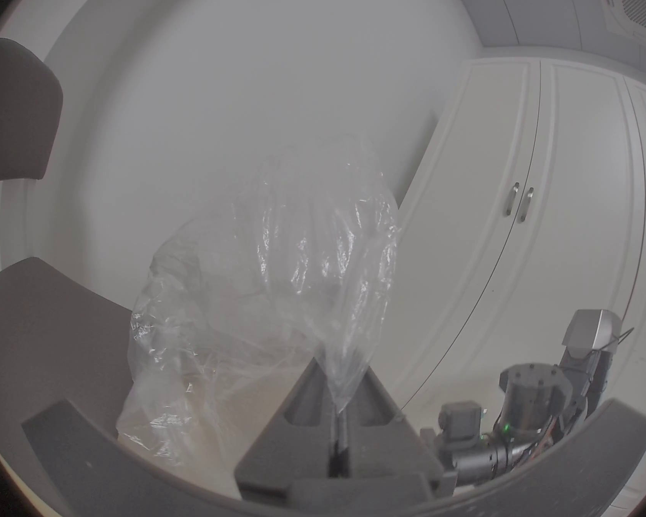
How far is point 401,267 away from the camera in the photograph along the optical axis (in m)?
0.664

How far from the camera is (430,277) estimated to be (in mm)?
576

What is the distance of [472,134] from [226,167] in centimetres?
85.5

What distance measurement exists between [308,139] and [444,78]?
103.3cm

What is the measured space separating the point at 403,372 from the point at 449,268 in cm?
36.0

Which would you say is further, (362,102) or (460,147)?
(362,102)

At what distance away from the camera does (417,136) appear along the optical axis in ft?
2.863

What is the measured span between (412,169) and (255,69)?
873 millimetres

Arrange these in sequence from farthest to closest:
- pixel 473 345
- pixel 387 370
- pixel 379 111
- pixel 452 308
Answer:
1. pixel 379 111
2. pixel 387 370
3. pixel 452 308
4. pixel 473 345

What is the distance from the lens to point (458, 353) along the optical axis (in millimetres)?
458

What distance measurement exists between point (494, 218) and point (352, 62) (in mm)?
756

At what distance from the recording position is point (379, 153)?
2.625 ft

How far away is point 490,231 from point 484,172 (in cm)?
20.6

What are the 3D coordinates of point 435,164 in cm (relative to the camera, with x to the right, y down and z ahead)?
(42.0, -35.1, 63.4)

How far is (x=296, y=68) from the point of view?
0.493 metres

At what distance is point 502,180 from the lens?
0.440m

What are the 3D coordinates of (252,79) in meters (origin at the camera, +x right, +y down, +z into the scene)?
(-0.225, -0.537, 0.455)

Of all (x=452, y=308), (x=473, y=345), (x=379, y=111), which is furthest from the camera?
(x=379, y=111)

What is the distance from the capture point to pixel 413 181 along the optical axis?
2.276 feet

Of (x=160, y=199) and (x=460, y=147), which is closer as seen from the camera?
(x=160, y=199)

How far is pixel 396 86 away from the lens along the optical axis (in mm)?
679

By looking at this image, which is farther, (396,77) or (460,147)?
(396,77)

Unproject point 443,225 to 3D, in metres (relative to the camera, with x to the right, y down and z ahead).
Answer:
(0.391, -0.106, 0.575)
